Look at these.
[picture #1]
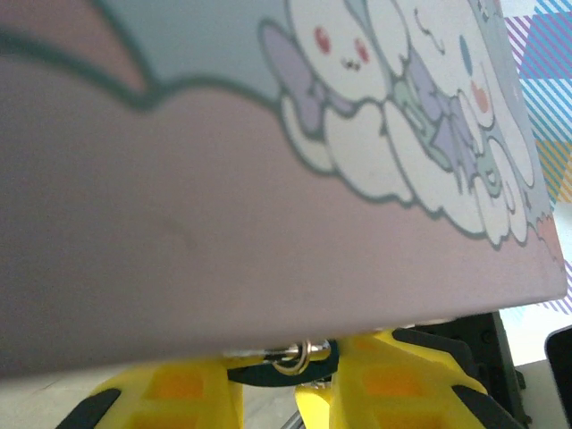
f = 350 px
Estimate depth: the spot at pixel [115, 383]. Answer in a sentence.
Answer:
Relative to the camera, the spot at pixel [115, 383] sits at a depth of 0.064 m.
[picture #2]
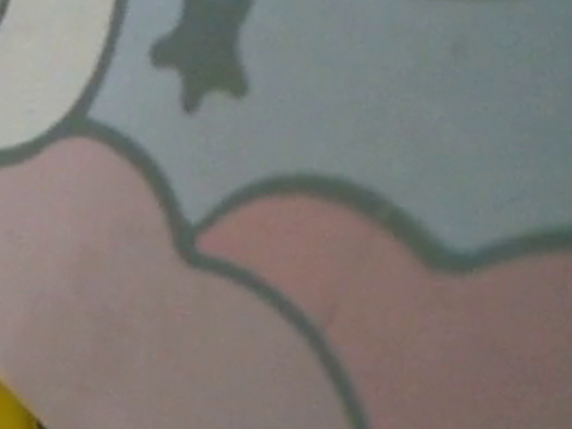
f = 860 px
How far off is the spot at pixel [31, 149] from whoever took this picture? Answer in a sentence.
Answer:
In camera coordinates, the spot at pixel [31, 149] has a depth of 0.046 m.
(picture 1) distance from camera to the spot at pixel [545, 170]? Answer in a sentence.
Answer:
From where the picture was taken, the spot at pixel [545, 170] is about 0.534 m away.
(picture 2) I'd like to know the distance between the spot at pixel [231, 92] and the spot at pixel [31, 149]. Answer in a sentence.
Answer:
The direct distance between the spot at pixel [231, 92] and the spot at pixel [31, 149] works out to 0.014 m.
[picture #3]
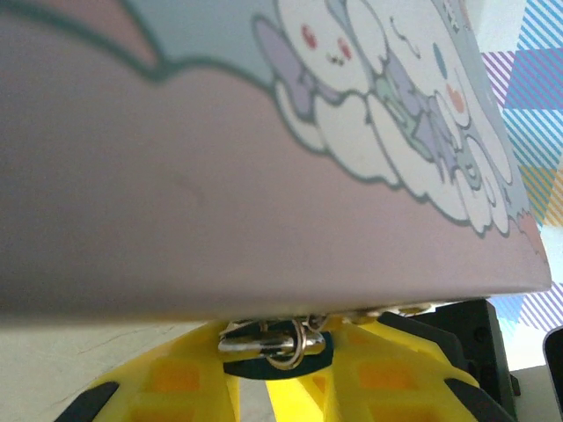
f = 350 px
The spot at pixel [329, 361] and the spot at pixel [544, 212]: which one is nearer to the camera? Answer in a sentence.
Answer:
For the spot at pixel [329, 361] versus the spot at pixel [544, 212], closer to the camera is the spot at pixel [329, 361].
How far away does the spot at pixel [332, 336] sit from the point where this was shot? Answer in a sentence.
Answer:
Measured from the camera, the spot at pixel [332, 336] is 0.078 m away.
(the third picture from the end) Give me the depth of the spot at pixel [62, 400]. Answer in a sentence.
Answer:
Looking through the camera, the spot at pixel [62, 400] is about 0.143 m away.
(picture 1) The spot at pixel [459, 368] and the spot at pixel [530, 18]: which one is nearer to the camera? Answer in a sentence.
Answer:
Of the spot at pixel [459, 368] and the spot at pixel [530, 18], nearest the camera position is the spot at pixel [459, 368].
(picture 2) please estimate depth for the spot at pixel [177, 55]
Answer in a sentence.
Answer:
The range from the camera to the spot at pixel [177, 55] is 0.039 m.
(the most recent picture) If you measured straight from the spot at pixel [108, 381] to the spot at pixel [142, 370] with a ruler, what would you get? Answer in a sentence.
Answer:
The distance from the spot at pixel [108, 381] to the spot at pixel [142, 370] is 0.006 m.
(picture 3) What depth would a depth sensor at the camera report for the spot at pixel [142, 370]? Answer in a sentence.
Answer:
The camera is separated from the spot at pixel [142, 370] by 0.066 m.
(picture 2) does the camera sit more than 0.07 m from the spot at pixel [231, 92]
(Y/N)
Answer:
N.
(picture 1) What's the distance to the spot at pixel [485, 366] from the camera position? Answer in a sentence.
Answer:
The camera is separated from the spot at pixel [485, 366] by 0.155 m.
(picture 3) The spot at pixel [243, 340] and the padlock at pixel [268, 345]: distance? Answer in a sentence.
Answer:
The distance from the spot at pixel [243, 340] to the padlock at pixel [268, 345] is 0.006 m.
